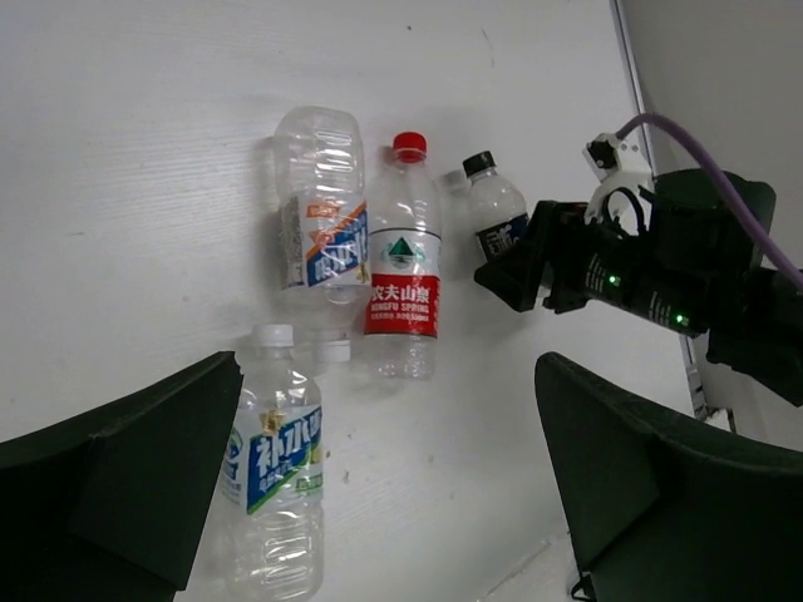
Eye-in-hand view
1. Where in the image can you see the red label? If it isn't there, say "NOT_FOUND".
(404, 270)
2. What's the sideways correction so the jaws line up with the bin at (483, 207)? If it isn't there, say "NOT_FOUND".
NOT_FOUND
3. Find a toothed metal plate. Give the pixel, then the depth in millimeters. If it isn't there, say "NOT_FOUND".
NOT_FOUND
